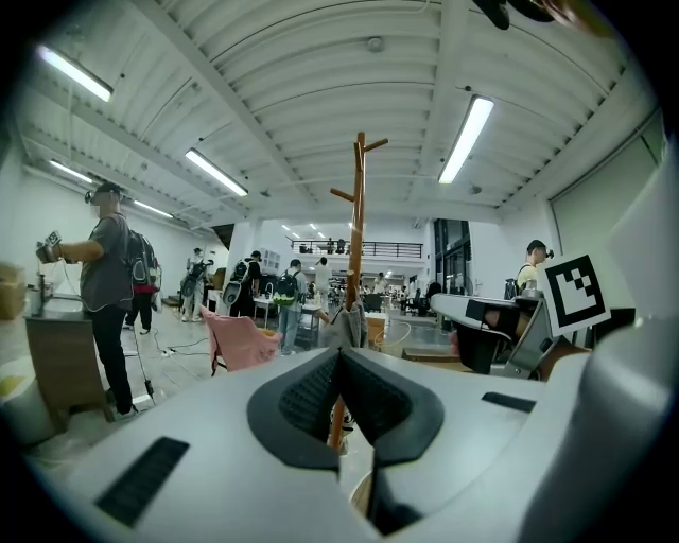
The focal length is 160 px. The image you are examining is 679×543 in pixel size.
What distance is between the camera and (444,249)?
5106 mm

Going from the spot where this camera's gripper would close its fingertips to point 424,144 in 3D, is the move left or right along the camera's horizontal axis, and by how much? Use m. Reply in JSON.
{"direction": "right", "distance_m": 1.079}

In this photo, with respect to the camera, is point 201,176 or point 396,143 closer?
point 396,143

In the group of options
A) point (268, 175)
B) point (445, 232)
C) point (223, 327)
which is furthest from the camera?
point (445, 232)

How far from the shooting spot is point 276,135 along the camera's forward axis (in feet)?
5.440

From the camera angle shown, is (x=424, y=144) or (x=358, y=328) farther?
(x=424, y=144)

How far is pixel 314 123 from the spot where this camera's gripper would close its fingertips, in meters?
2.305

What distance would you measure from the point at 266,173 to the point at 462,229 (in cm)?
570.3

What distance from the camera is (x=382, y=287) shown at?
5259 millimetres

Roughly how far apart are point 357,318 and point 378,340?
248.8 cm

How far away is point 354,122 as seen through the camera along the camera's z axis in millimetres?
1468

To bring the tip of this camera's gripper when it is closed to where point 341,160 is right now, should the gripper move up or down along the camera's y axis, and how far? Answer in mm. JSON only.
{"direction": "up", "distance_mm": 1717}

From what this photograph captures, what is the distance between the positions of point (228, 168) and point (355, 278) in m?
3.248

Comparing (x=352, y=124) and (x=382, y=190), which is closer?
(x=352, y=124)

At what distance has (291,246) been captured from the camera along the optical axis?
5.475 meters

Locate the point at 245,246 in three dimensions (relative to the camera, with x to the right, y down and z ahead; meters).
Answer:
(-2.507, -0.645, 3.935)

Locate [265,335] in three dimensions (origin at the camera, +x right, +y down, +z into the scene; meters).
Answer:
(-0.737, 0.659, 1.470)

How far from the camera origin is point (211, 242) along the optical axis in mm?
4816

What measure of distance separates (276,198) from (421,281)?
17.433 ft

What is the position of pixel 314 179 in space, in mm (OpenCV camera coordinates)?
(-397, -1483, 2394)

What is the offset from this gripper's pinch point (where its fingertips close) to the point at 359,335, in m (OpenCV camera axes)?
(0.039, 0.100, 0.248)

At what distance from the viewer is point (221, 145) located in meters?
1.698

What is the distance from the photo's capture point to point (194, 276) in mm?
3530

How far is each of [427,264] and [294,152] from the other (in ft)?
17.233

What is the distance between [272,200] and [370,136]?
106.96 inches

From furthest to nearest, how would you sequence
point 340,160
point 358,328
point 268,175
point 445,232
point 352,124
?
point 445,232 > point 268,175 > point 340,160 > point 352,124 > point 358,328

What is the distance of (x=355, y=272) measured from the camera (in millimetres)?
444
